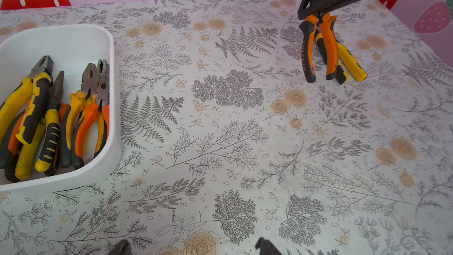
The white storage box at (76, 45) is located thirty-seven centimetres from the end effector's fingertips.
